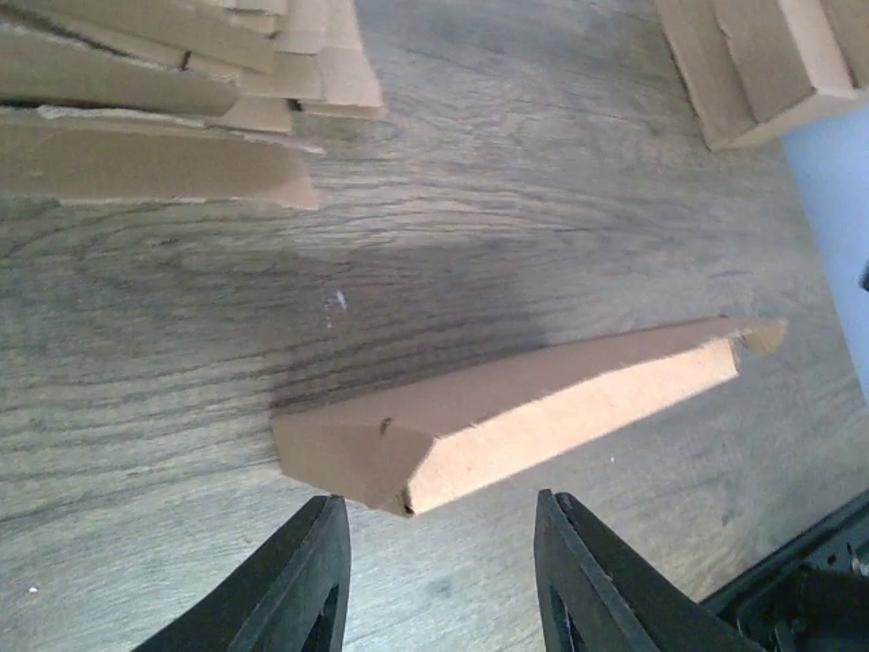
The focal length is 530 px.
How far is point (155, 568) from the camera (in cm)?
23.5
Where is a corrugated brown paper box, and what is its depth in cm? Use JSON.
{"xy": [409, 448], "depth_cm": 16.5}
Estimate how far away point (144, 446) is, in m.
0.245
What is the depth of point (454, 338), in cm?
34.4
